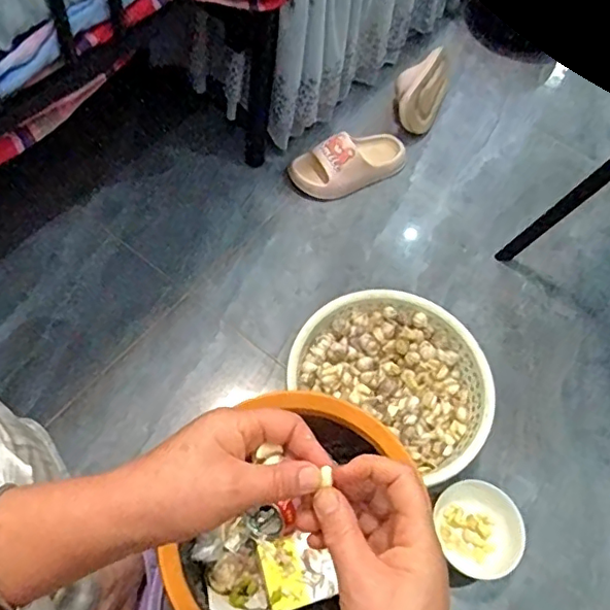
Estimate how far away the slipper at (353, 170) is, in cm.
110.1
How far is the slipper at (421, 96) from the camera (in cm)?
119.8
